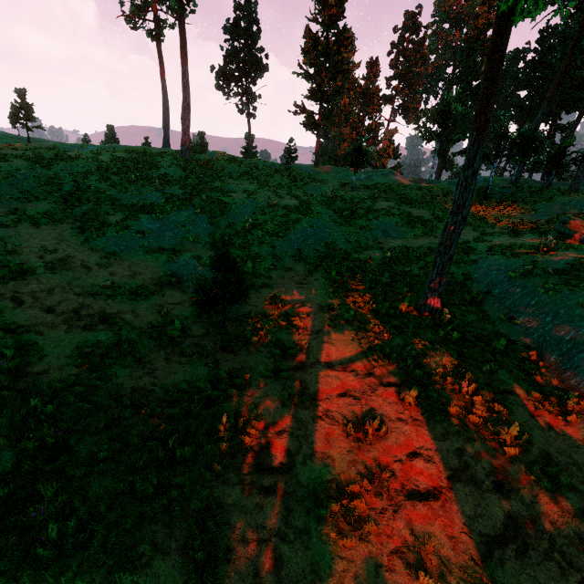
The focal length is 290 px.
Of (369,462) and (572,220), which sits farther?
(572,220)

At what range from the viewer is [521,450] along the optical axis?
671 cm

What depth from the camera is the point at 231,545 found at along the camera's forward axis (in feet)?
15.6

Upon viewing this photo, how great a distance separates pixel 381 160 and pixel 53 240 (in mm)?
47313

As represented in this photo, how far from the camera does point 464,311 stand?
11.4 meters

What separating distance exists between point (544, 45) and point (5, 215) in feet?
219

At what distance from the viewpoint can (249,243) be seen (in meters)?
16.5

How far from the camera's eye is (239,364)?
28.2 ft

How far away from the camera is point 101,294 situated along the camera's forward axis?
34.7ft

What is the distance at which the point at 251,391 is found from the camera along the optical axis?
769 centimetres

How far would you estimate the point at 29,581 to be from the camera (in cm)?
408

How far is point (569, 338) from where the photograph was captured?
884 centimetres

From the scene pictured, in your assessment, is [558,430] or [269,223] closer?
[558,430]

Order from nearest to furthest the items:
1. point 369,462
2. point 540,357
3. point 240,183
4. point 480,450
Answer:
point 369,462 < point 480,450 < point 540,357 < point 240,183

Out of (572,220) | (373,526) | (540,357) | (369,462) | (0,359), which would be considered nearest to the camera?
(373,526)

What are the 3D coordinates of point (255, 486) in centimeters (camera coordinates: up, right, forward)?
(-375, -69, 561)

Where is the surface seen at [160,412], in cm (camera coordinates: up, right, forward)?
(-278, -303, 672)

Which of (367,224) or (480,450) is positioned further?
(367,224)

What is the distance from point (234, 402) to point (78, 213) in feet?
54.5

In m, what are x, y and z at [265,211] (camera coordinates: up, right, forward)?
(5.68, -1.83, 20.53)

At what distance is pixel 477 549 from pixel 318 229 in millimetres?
15832

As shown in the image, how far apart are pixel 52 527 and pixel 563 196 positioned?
3769cm

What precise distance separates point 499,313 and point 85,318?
47.9ft
